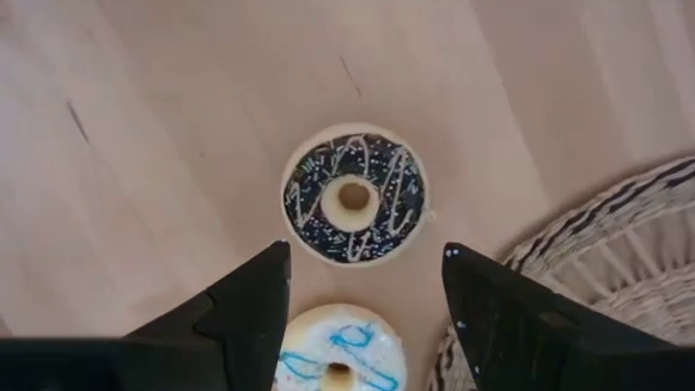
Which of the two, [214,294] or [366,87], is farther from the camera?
[366,87]

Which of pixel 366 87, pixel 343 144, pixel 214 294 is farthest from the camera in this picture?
pixel 366 87

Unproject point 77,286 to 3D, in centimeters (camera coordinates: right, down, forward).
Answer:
(-19.0, 6.4, 26.2)

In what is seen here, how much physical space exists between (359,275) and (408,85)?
12.1 centimetres

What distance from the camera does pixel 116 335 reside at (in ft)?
0.880

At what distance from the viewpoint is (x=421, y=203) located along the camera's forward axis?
20.9 centimetres

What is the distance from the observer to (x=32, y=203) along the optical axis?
25.1 centimetres

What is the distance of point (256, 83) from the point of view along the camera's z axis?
226 mm

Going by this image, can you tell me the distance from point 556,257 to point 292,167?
0.166 metres

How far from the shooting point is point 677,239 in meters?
0.229

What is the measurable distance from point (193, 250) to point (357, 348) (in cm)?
12.3

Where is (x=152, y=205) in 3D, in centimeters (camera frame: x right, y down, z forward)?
(-12.7, 0.6, 24.6)

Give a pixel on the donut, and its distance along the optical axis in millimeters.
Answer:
(355, 199), 217 millimeters

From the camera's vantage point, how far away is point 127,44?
0.225 meters

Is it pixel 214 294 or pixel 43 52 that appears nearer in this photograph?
pixel 214 294

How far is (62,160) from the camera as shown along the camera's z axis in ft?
0.797

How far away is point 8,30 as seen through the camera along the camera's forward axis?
22.7 cm

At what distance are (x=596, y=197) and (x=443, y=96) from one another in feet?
0.347
